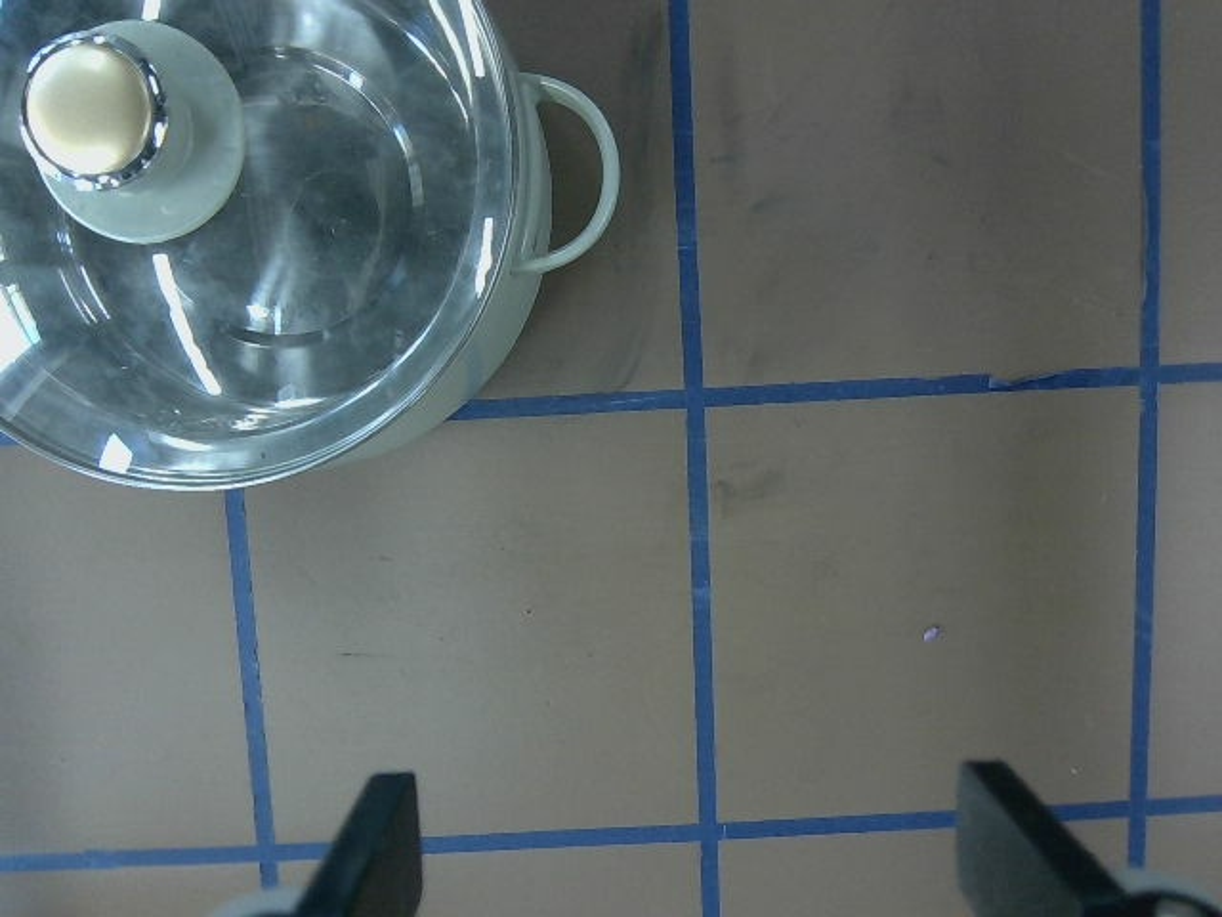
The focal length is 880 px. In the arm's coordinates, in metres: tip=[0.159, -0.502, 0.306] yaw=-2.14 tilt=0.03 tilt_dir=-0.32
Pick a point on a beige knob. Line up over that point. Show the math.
Beige knob: at (86, 94)
Where the gripper would land: (645, 534)
Gap right in the picture ≈ -0.163 m
Gap up in the picture ≈ 0.159 m
Picture right, in the arm's axes = (cos(yaw), sin(yaw)) = (cos(-2.14), sin(-2.14)) = (-0.539, -0.842)
Picture up, in the arm's axes = (-sin(yaw), cos(yaw)) = (0.842, -0.539)
Move = gap right × picture right + gap up × picture up = -0.163 × (-0.539, -0.842) + 0.159 × (0.842, -0.539) = (0.222, 0.052) m
Target = tip + move = (0.159, -0.502) + (0.222, 0.052) = (0.381, -0.450) m
Distance to move = √(0.222² + 0.052²) = 0.228 m
Already lined up (within 0.02 m)? 0.228 ≥ 0.02, so no
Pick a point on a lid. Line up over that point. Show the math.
Lid: at (281, 268)
Where the gripper would land: (645, 534)
Gap right in the picture ≈ -0.157 m
Gap up in the picture ≈ 0.128 m
Picture right, in the arm's axes = (cos(yaw), sin(yaw)) = (cos(-2.14), sin(-2.14)) = (-0.539, -0.842)
Picture up, in the arm's axes = (-sin(yaw), cos(yaw)) = (0.842, -0.539)
Move = gap right × picture right + gap up × picture up = -0.157 × (-0.539, -0.842) + 0.128 × (0.842, -0.539) = (0.192, 0.063) m
Target = tip + move = (0.159, -0.502) + (0.192, 0.063) = (0.351, -0.439) m
Distance to move = √(0.192² + 0.063²) = 0.202 m
Already lined up (within 0.02 m)? 0.202 ≥ 0.02, so no
